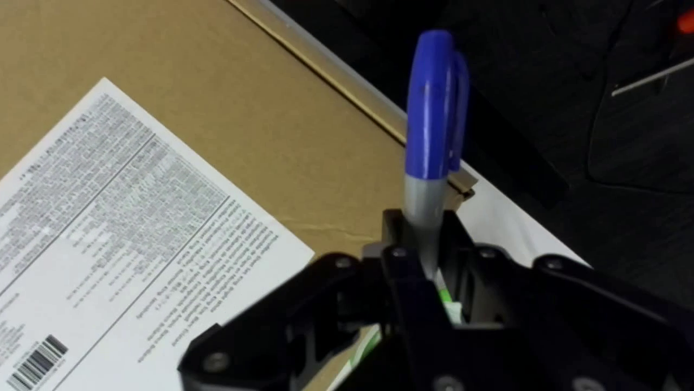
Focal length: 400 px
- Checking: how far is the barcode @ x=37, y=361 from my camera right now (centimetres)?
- 18.3 centimetres.
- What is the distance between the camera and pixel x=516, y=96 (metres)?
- 1.150 metres.
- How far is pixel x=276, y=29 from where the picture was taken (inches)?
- 8.3 inches.
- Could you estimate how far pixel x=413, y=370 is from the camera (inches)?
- 2.9 inches.
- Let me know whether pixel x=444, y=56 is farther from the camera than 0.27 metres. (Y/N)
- N.
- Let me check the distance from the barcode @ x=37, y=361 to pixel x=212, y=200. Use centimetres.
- 10.7 centimetres.
